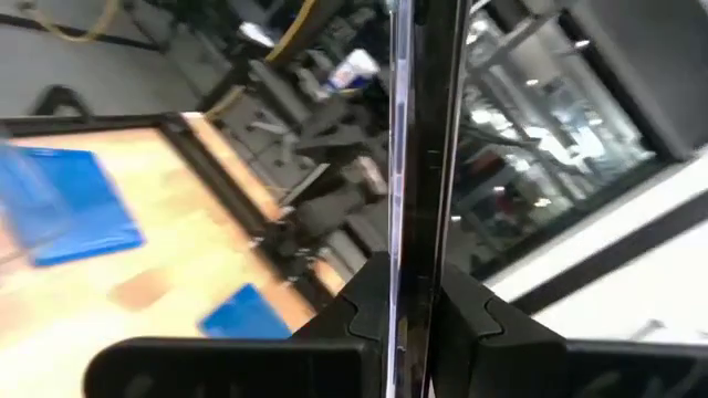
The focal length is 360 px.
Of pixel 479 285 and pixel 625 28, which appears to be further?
pixel 625 28

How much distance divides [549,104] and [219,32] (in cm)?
322.0

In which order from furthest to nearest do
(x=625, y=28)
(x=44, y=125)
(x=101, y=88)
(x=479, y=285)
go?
(x=625, y=28) → (x=101, y=88) → (x=44, y=125) → (x=479, y=285)

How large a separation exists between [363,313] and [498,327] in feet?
0.077

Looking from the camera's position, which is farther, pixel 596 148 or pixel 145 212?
pixel 596 148

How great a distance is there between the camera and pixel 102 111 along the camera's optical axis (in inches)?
77.88

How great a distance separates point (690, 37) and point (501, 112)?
61.86 inches

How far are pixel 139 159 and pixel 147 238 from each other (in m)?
0.175

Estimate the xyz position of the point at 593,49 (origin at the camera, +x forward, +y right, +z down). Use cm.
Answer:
(327.5, 218.5, -142.7)

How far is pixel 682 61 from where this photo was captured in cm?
307.1

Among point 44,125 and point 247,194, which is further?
point 247,194

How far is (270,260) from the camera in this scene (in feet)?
2.468

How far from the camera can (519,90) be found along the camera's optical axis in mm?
3603

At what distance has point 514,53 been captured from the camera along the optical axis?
357.0cm

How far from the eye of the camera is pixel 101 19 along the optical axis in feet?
8.252

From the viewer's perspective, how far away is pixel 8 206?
42.7cm

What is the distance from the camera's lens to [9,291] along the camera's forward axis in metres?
0.377

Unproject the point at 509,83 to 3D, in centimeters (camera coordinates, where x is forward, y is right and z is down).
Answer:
(361.3, 154.4, -121.7)

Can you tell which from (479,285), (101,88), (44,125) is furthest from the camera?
(101,88)

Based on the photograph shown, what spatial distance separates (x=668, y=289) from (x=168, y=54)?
178.20 inches

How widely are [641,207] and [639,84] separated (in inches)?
43.84

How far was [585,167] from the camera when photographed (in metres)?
3.542

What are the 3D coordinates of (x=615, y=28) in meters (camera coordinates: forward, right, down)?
(3.157, 2.304, -1.563)
